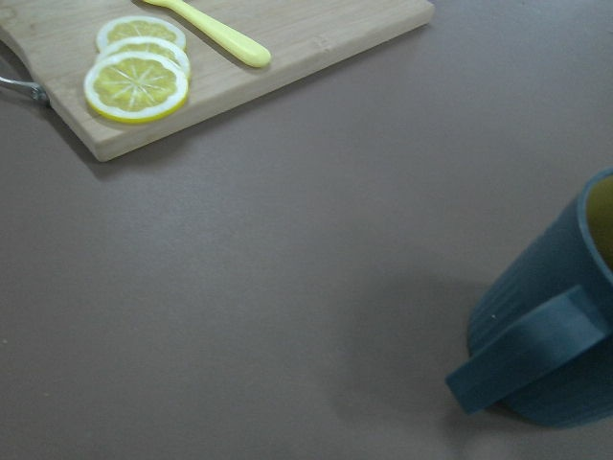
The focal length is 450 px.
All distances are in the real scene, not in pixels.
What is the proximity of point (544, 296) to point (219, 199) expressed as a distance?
6.74 inches

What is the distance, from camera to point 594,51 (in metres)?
0.44

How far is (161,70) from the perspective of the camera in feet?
0.91

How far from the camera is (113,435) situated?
178 millimetres

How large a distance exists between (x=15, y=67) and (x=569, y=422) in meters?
0.38

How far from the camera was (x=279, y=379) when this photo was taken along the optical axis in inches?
7.96

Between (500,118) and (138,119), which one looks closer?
(138,119)

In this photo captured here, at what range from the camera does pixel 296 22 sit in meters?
0.35

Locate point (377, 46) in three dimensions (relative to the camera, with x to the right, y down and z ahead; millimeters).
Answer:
(61, -159, 381)

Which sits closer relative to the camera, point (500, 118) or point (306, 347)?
point (306, 347)

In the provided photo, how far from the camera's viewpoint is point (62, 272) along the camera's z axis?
216 millimetres

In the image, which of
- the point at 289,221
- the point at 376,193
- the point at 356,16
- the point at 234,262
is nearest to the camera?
the point at 234,262

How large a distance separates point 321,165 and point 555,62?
0.925 feet

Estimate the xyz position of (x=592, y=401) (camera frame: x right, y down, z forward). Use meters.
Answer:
(0.112, 0.066, 0.174)

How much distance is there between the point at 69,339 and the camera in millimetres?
198

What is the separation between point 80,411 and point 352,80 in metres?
0.28

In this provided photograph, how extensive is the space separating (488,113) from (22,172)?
0.32 meters

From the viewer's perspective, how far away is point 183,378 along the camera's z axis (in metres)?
0.20

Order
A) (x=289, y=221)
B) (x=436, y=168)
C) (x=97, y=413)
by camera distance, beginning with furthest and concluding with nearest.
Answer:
(x=436, y=168) → (x=289, y=221) → (x=97, y=413)

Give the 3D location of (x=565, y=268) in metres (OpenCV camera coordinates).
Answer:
(0.092, 0.013, 0.158)

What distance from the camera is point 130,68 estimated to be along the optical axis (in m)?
0.27

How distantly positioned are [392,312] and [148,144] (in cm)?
17.6
